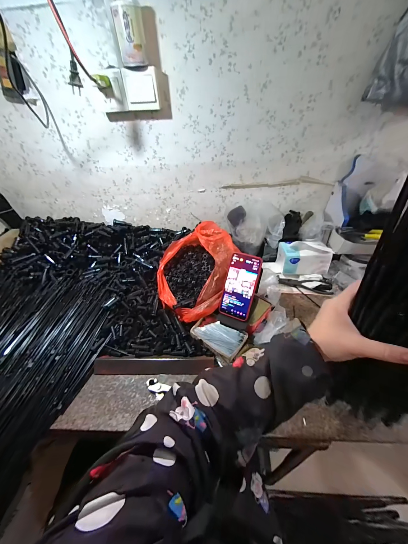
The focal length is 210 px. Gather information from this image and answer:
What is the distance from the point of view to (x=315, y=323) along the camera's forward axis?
29.1cm

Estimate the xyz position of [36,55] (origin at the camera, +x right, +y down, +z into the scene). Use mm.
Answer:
(-421, -544, 536)

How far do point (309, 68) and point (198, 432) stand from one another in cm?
82.7

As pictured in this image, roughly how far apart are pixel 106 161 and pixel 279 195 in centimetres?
61.3

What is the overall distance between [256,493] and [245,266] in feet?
1.691

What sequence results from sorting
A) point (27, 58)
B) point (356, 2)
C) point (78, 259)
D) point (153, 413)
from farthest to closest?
point (78, 259) → point (27, 58) → point (356, 2) → point (153, 413)

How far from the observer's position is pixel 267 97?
0.591 metres

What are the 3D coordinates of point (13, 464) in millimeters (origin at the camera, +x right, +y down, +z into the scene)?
(-368, 371, 410)

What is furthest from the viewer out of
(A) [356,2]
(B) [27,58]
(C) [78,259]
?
(C) [78,259]

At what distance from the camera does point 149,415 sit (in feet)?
0.857

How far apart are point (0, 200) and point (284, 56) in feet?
3.363

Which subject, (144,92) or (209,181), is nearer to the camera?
(144,92)

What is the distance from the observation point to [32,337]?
557 mm

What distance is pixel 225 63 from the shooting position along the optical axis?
21.41 inches

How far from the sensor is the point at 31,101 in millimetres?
591

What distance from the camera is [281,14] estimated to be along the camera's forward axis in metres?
0.493

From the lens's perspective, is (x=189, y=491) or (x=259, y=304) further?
(x=259, y=304)

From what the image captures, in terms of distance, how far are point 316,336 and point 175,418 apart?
20.3 centimetres

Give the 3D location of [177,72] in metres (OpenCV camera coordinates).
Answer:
(-0.068, -0.521, 0.555)

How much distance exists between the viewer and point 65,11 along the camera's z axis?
0.478m

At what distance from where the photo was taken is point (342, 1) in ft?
1.570

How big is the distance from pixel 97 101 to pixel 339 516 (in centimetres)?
169.6

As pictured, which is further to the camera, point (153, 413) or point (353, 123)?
point (353, 123)
